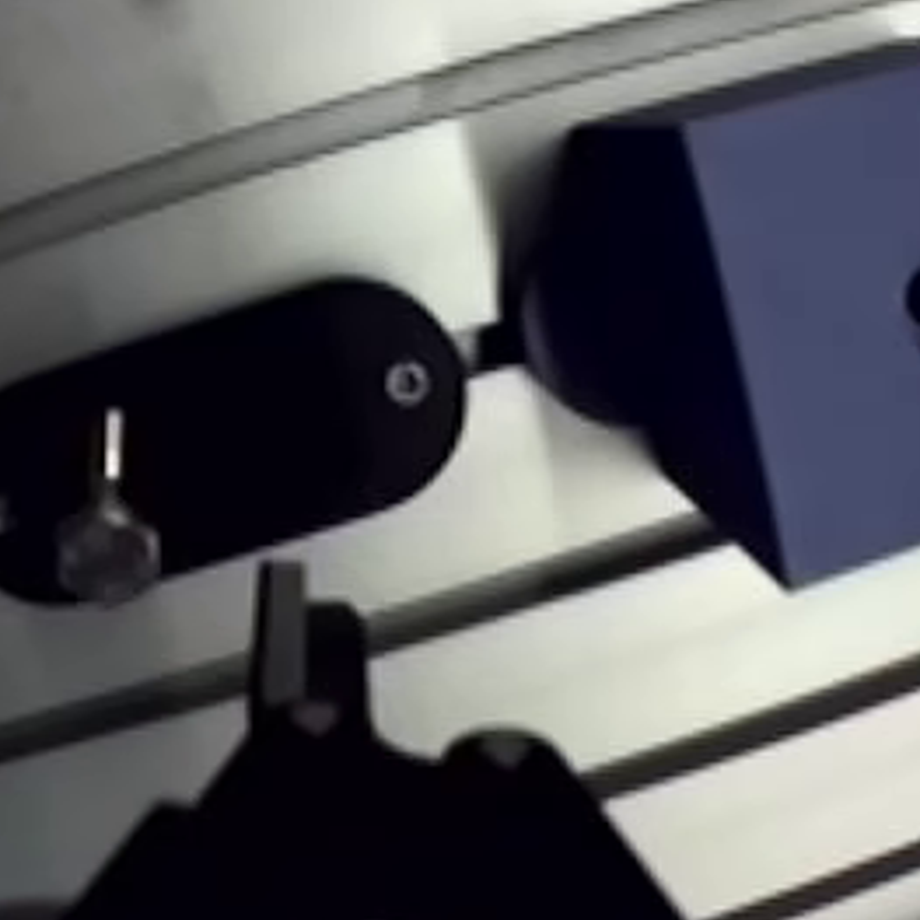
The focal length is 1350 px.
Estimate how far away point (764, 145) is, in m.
0.182
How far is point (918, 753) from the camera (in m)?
0.287
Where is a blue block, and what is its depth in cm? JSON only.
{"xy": [830, 285], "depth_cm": 18.6}
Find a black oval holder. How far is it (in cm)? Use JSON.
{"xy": [292, 400], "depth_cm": 25.0}
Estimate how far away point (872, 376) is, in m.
0.190
